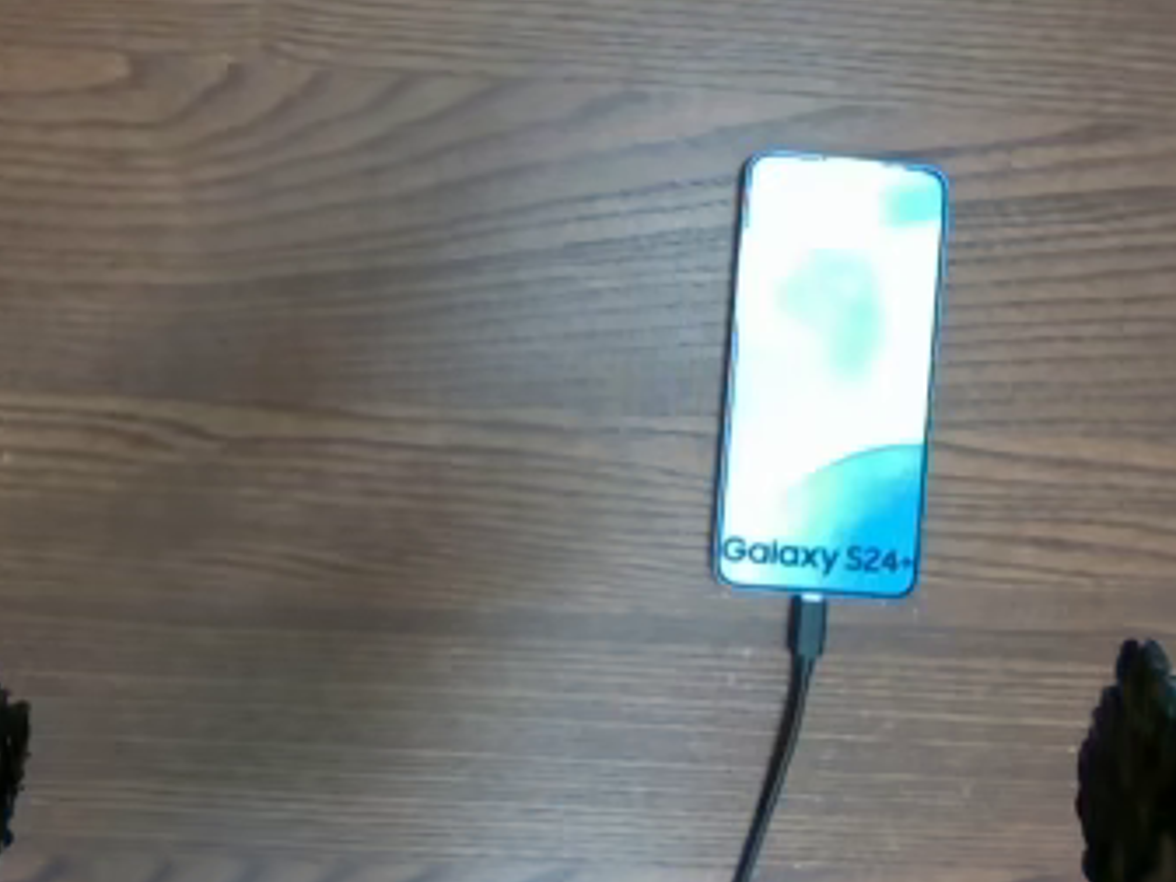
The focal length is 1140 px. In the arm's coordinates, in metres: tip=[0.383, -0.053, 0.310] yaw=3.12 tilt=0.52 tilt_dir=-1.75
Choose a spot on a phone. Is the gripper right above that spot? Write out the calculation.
Phone: pixel (838, 243)
Where the gripper would land: (481, 459)
Error right in the image ≈ 0.127 m
Error up in the image ≈ 0.080 m
Image right, in the arm's axes = (cos(yaw), sin(yaw)) = (cos(3.12), sin(3.12)) = (-1.000, 0.022)
Image up, in the arm's axes = (-sin(yaw), cos(yaw)) = (-0.022, -1.000)
Move = error right × image right + error up × image up = 0.127 × (-1.000, 0.022) + 0.080 × (-0.022, -1.000) = (-0.129, -0.077) m
New position = tip + move = (0.383, -0.053) + (-0.129, -0.077) = (0.254, -0.130) m
Distance to move = √((-0.129)² + (-0.077)²) = 0.150 m
Lined up (within 0.02 m)? 0.150 ≥ 0.02, so no
